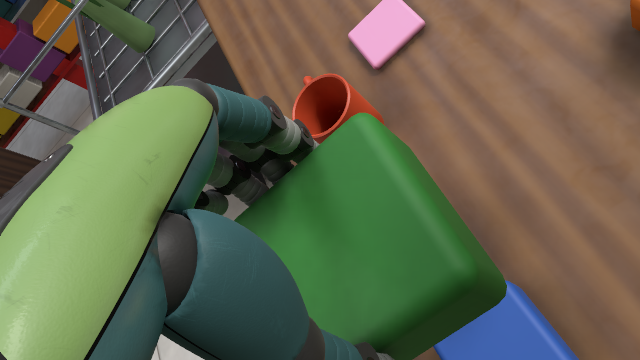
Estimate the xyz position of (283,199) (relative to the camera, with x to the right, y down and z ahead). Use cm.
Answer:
(-1.6, 0.9, 20.5)

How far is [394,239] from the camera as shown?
6.62 inches

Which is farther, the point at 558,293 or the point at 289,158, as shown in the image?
the point at 558,293

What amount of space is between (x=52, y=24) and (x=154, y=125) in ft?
9.153

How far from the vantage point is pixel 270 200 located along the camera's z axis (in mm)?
209

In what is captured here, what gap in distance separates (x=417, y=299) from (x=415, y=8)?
53.2 cm

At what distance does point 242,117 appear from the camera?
0.517 feet

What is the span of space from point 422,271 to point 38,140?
3639mm

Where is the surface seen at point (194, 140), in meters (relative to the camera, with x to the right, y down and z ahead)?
(-0.031, -0.010, 0.116)

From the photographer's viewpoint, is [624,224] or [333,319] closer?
[333,319]

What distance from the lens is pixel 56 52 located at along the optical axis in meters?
2.546

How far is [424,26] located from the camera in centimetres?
58.6

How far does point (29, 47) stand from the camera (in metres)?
2.470

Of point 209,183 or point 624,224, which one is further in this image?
point 624,224

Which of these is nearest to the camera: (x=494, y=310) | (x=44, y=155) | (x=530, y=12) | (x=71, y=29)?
(x=494, y=310)

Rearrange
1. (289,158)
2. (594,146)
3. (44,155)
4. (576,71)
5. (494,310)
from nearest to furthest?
(289,158) < (494,310) < (594,146) < (576,71) < (44,155)

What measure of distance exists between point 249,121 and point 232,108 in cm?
1.2

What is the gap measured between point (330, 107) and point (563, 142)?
0.267 m

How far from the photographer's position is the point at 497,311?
0.390 m

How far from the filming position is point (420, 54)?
58.1 centimetres

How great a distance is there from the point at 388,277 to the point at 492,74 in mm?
417

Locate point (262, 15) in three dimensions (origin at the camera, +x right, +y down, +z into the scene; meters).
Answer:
(-0.099, -0.282, 0.797)

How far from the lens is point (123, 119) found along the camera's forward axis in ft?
0.363
